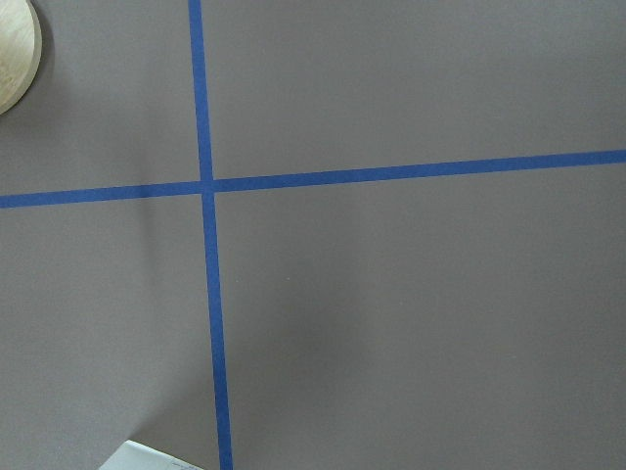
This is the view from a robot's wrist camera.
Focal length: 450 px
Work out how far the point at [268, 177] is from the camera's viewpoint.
0.360 metres
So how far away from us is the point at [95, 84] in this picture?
0.364 metres
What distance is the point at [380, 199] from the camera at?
0.358 metres
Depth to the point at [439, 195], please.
0.357 metres
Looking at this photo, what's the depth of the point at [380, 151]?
0.358 metres
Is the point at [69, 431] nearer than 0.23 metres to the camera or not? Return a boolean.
false
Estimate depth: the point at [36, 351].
0.364 metres
